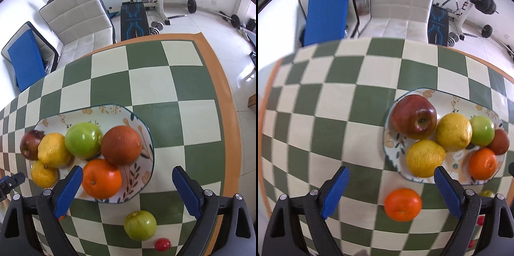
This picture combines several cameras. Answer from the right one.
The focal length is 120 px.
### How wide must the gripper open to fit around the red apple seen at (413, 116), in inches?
2.5 in.

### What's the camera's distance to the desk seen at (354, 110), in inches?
8.5 in.

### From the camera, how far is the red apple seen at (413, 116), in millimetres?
145 mm.

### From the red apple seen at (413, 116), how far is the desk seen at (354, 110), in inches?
4.7 in.

